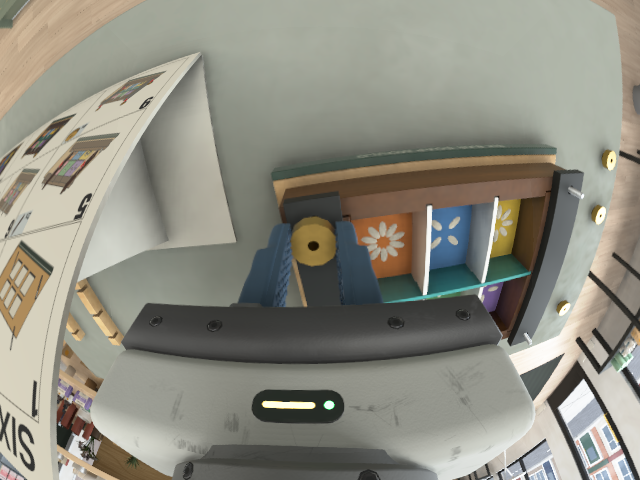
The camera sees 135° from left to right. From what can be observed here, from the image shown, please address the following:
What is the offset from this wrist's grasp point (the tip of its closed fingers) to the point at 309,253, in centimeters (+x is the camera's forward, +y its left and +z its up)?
(-0.6, 0.2, -1.0)

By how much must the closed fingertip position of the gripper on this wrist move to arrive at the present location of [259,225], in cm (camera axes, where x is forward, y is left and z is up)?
(10.7, 5.7, 1.3)

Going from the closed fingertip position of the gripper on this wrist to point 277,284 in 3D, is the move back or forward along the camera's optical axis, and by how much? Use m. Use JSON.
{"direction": "back", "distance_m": 0.054}

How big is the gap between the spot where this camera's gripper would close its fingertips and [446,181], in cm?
11.2

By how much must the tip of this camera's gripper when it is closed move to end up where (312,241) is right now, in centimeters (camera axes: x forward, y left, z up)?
(0.3, 0.1, -0.3)

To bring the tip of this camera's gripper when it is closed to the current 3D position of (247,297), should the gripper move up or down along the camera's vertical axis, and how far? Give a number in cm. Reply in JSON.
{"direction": "down", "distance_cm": 2.4}

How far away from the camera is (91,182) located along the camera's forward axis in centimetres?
10.1

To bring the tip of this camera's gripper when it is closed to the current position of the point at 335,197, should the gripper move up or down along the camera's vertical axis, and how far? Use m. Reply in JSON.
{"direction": "up", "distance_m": 0.026}

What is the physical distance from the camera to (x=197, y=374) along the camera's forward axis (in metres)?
0.06

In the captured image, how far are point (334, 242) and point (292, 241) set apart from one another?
0.078 ft

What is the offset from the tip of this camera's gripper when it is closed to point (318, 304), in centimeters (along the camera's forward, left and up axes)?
(5.6, -0.3, -5.5)

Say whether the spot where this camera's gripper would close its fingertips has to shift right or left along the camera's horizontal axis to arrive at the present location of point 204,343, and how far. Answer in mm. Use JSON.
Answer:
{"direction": "left", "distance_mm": 27}

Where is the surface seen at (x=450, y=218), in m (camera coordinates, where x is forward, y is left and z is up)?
(0.232, -0.121, 0.020)

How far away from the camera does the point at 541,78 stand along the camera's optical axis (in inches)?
7.29

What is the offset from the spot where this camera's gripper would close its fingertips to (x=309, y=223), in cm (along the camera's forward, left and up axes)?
(-1.3, 0.2, 0.7)

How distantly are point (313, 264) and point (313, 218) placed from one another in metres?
0.03

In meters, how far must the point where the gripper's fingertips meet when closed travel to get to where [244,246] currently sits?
0.14

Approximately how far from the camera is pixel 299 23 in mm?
179

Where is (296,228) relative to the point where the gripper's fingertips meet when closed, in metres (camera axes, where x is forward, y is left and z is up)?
(-0.010, 0.010, 0.005)

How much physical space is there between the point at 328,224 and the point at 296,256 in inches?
1.05
